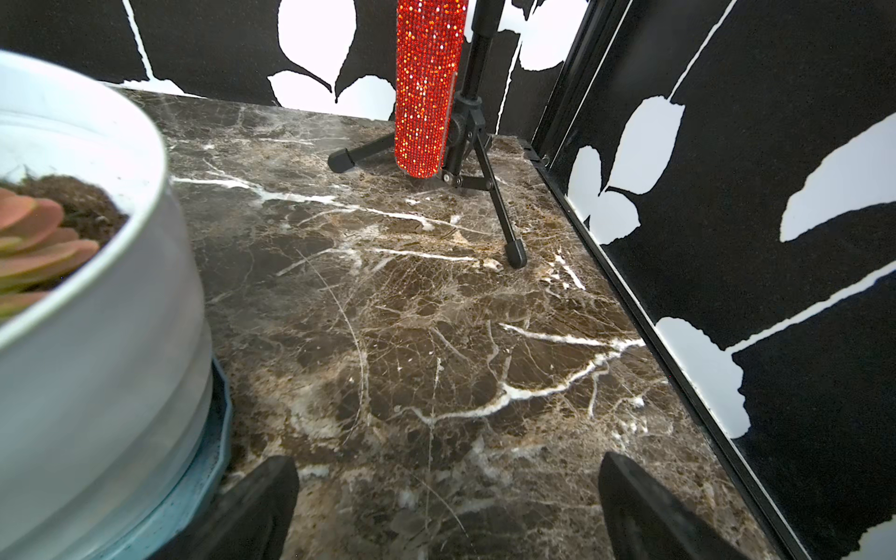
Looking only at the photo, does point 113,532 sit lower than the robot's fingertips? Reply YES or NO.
YES.
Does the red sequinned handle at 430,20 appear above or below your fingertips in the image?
The red sequinned handle at 430,20 appears above the fingertips in the image.
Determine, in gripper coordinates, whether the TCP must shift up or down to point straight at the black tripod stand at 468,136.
In the gripper's frame, the vertical direction toward the black tripod stand at 468,136 is up.
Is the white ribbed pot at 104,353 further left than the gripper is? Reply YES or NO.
YES
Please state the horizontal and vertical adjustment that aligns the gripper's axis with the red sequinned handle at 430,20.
The gripper should go 0.3 in left and 5.2 in up.
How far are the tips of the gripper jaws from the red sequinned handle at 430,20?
7.6 in from the fingertips.
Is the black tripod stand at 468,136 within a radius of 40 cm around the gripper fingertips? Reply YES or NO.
YES
